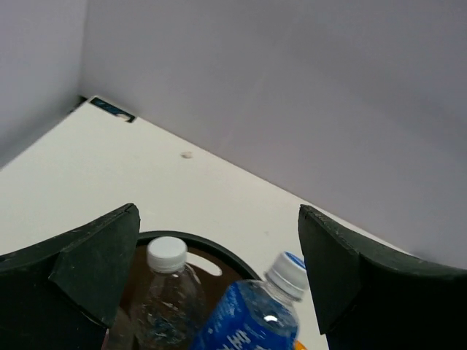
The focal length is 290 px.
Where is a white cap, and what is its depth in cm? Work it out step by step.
Position in the image: (166, 251)
Opposite edges: (147, 254), (186, 254)
Size in pixels = 186 - 147 = 39 px
Actual size ≈ 3.3 cm
Depth = focal length * actual size / size in pixels = 290 * 3.3 / 39 = 24.5 cm
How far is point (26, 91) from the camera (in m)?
0.521
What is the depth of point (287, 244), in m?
0.656
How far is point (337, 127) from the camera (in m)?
0.638
